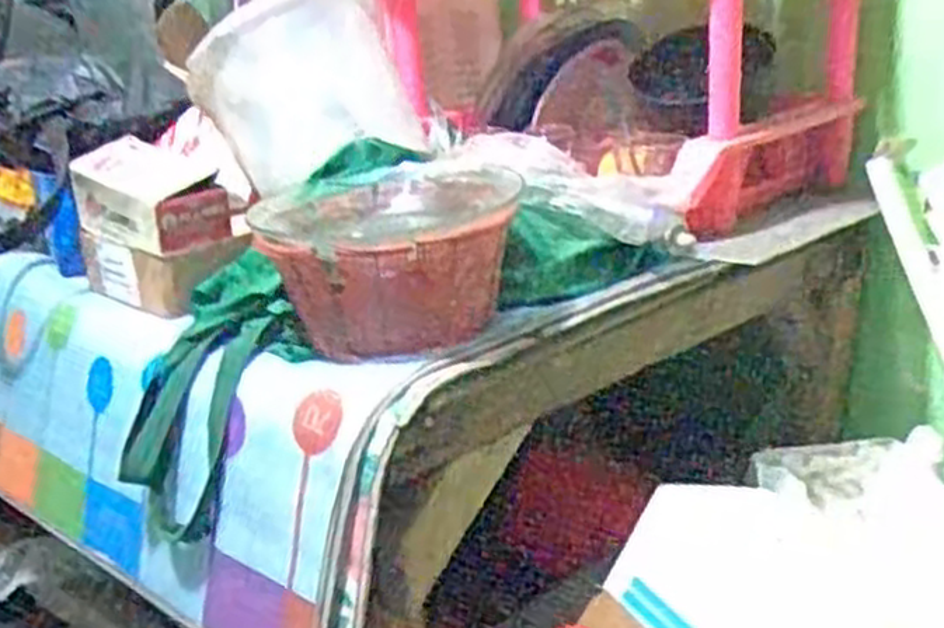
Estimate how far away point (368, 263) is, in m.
0.77
